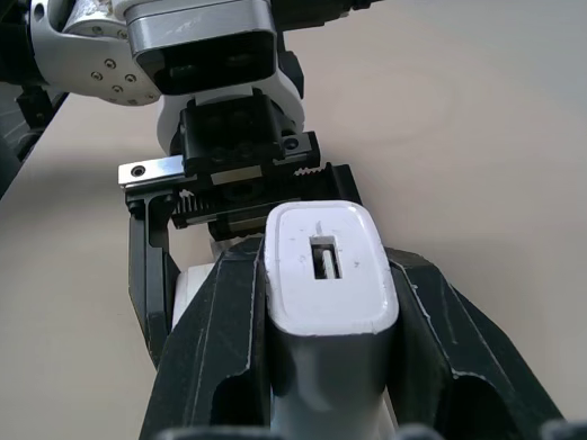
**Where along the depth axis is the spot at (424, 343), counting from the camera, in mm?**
65 millimetres.

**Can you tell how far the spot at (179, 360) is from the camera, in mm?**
60 millimetres.

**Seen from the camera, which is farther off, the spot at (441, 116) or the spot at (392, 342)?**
The spot at (441, 116).

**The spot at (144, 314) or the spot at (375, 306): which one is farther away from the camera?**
The spot at (144, 314).

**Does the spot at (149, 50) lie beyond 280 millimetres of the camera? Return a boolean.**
False

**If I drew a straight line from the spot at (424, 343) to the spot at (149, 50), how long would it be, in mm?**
101 millimetres.

